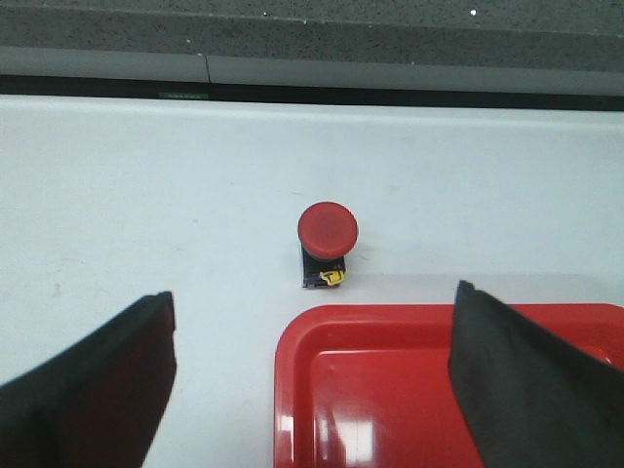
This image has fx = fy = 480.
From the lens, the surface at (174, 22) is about 34cm away.
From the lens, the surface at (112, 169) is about 39cm away.
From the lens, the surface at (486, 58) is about 38cm away.
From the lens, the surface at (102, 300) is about 34cm away.
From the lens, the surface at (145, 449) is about 10cm away.
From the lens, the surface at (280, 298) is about 35cm away.
